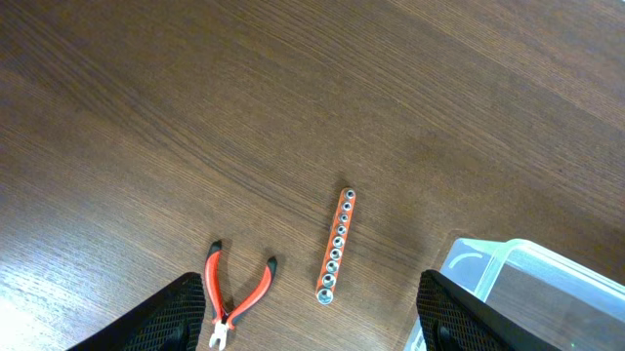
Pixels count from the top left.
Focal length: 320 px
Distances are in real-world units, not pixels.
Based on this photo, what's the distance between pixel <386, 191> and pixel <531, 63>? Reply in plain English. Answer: roughly 0.236 m
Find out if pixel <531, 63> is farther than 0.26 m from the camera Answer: Yes.
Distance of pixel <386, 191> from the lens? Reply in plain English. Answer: The depth is 0.352 m.
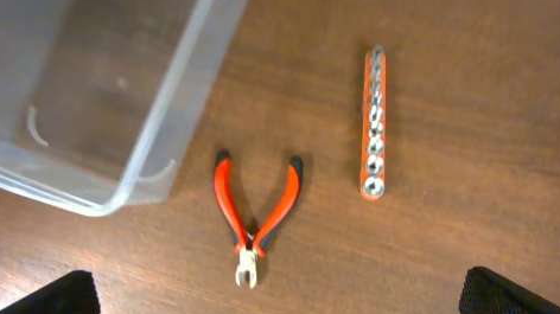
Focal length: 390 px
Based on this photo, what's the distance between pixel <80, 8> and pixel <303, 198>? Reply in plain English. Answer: roughly 0.275 m
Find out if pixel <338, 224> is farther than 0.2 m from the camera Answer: Yes.
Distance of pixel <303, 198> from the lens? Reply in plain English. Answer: The depth is 0.313 m.
